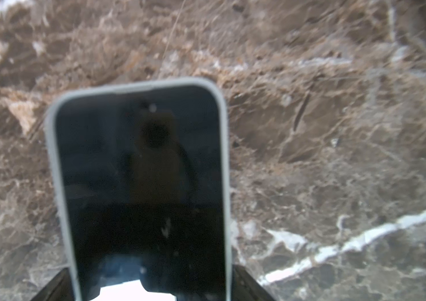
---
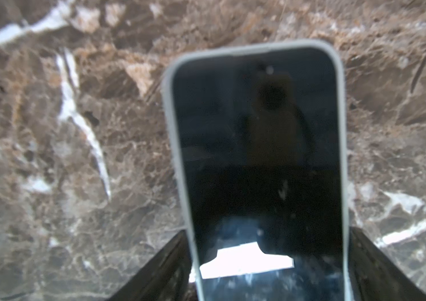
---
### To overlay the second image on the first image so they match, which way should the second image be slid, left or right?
left

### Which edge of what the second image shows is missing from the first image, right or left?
left

